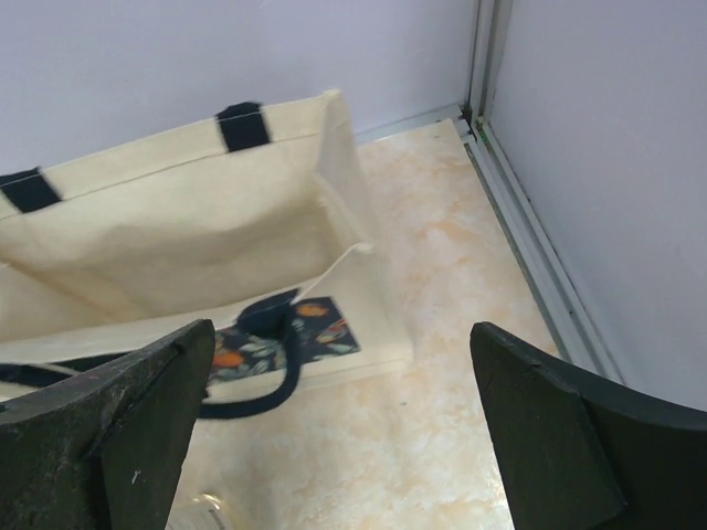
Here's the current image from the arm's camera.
**Camera distance of the metal rail @ (530, 243) (centimeters)?**
53.2 cm

**Please identify which of the spot at (202, 445) and the bag @ (199, 221) is nearest the camera.**
the bag @ (199, 221)

**How far away from the viewer does the spot at (199, 260) sit (centimeters)?**
42.5 cm

**If I'm looking through this camera, how far away is the spot at (566, 191) (centimeters)?**
47.8 cm

**How far is the spot at (20, 266) from me, looking through this camera (centimeters)?**
35.7 cm

**From the camera, how far is the spot at (56, 389) (centimeters)?**
8.8 cm

**In the actual world, the bag @ (199, 221) is how far from the spot at (20, 266) (centimeters)?**
15.2 cm

**How much distance separates the camera from the spot at (84, 296) (centimeters)?**
41.2 cm

